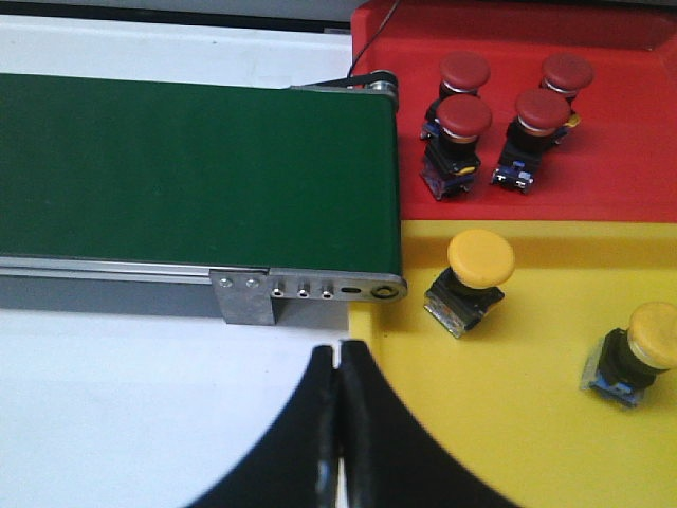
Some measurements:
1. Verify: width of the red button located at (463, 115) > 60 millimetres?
no
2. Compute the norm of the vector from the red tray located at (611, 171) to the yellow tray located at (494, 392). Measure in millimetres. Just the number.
226
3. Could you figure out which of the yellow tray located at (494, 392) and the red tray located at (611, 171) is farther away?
red tray
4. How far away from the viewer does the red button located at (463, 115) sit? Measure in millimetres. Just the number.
356
